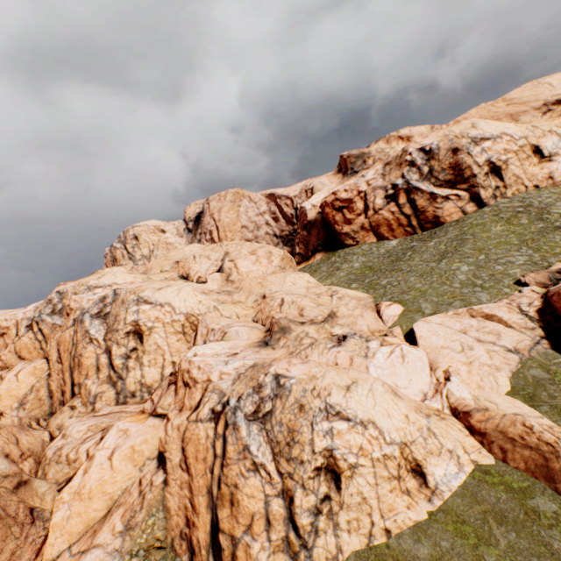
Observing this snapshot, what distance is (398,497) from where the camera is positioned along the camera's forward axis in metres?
13.2

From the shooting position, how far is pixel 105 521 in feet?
54.5

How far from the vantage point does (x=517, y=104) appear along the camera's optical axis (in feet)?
175

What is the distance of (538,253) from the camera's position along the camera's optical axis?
95.2 feet

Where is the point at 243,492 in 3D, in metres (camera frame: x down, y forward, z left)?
(10.19, 13.51, 1.79)

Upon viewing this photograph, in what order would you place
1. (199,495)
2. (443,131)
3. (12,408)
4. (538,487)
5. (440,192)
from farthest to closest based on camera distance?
(443,131)
(440,192)
(12,408)
(199,495)
(538,487)

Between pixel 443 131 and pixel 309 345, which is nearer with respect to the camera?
pixel 309 345

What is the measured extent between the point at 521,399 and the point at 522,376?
2.17m

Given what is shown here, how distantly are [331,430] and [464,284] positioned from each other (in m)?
22.9

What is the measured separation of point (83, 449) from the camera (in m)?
20.1

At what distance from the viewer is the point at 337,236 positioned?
5497 centimetres

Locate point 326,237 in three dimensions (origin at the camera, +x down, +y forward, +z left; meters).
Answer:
(-9.16, 59.22, -9.72)

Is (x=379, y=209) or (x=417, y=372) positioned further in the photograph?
(x=379, y=209)

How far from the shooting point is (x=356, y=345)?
804 inches

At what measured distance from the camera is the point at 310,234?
202ft

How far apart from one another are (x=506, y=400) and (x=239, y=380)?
1603cm

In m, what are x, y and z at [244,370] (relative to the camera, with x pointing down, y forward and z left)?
(5.93, 18.50, 2.40)

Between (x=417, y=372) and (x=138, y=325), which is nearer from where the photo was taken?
(x=417, y=372)

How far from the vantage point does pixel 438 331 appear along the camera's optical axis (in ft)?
73.7

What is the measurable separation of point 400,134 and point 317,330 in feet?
196

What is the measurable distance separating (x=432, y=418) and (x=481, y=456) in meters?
2.58

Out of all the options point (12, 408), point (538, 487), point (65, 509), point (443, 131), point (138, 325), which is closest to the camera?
point (538, 487)

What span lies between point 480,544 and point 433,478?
282cm
